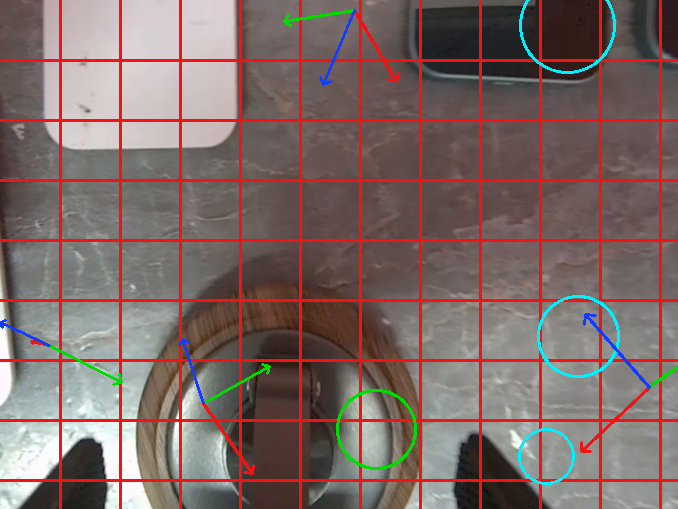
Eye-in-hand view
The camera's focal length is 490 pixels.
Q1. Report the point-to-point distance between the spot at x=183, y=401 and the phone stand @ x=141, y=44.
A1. 112 millimeters

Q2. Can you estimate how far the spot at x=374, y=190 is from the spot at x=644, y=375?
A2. 116 millimeters

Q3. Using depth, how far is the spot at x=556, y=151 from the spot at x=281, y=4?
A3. 112 millimeters

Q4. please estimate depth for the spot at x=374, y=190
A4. 181 millimeters

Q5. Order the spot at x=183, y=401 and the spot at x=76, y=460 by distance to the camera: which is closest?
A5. the spot at x=76, y=460

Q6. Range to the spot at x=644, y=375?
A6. 204 millimeters

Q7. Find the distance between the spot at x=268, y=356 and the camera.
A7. 158 millimeters

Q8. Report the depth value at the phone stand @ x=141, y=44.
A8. 156 millimeters

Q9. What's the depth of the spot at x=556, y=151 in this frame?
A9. 191 millimeters

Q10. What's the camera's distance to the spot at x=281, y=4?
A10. 170 millimeters

